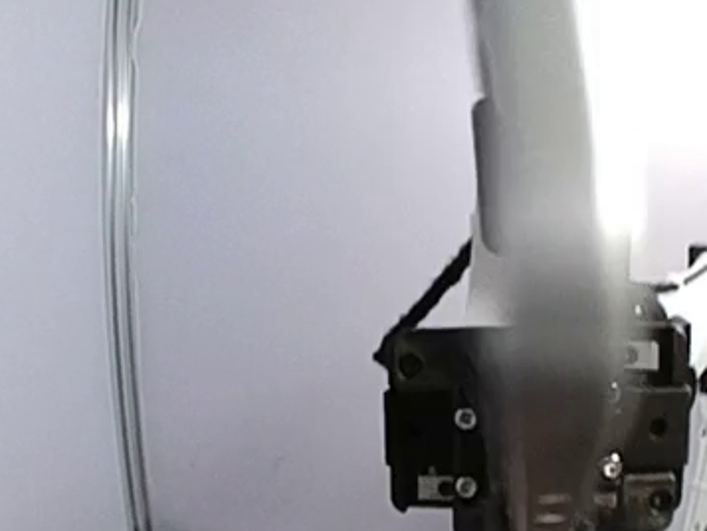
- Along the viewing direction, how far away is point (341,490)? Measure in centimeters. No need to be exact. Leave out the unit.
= 86
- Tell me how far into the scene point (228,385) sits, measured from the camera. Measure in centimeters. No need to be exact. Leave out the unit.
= 91
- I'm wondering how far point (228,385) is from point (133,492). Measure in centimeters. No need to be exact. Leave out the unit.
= 25
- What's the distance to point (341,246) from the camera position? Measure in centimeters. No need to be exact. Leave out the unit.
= 84
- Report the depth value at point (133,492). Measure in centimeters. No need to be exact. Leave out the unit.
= 95
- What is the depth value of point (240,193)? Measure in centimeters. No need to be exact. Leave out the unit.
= 88
